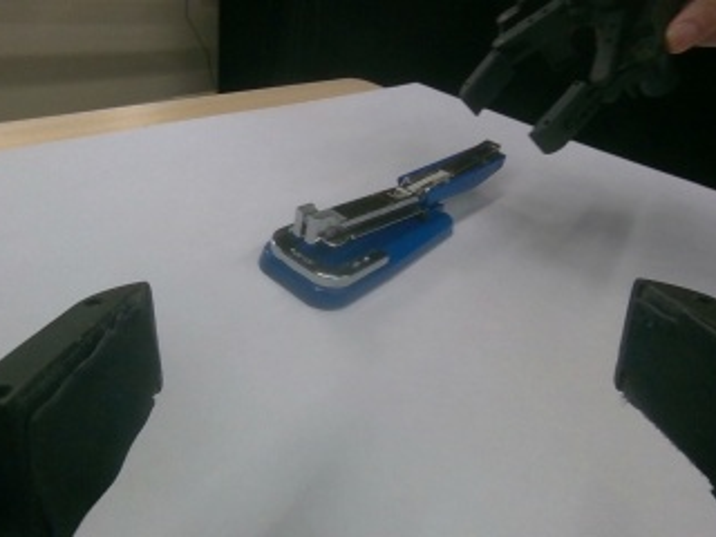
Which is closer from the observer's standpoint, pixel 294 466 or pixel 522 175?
pixel 294 466

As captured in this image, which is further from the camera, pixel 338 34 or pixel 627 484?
pixel 338 34

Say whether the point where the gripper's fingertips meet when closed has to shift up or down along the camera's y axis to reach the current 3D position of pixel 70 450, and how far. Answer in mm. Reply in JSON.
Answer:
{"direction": "down", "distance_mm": 17}

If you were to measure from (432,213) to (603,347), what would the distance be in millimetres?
127

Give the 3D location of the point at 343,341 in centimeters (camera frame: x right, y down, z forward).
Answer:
(-0.7, 3.4, 22.9)

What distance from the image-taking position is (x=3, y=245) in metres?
0.235

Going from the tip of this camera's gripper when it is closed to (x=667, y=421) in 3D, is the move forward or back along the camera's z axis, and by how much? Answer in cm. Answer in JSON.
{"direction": "back", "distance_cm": 3.1}

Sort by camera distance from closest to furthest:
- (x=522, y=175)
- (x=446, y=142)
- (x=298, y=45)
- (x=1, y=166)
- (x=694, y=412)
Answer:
(x=694, y=412), (x=1, y=166), (x=522, y=175), (x=446, y=142), (x=298, y=45)

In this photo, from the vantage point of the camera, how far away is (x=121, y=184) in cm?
30.3

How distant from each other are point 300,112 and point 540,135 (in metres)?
0.257

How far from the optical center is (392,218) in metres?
0.284

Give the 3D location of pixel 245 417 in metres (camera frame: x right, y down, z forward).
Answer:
(-0.043, 0.057, 0.184)

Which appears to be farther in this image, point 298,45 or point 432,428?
point 298,45

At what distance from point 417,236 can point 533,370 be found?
0.104 m

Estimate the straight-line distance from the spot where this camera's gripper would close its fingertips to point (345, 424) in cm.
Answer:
9.4

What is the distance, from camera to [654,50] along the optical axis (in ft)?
0.907

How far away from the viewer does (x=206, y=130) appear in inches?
15.53

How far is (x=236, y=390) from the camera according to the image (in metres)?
0.194

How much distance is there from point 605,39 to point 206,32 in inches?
58.68

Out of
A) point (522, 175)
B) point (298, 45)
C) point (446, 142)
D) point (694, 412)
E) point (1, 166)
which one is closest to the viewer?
point (694, 412)

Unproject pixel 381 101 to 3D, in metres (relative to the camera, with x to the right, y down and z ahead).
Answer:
(0.027, -0.192, 0.561)

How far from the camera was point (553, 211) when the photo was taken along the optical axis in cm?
39.7

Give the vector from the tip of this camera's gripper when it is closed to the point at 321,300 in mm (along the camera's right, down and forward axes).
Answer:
(-23, 9, 129)

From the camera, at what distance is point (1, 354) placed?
184 millimetres

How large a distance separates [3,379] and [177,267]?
0.648 ft

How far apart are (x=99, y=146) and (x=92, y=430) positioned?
1.067 feet

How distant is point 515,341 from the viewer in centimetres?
25.3
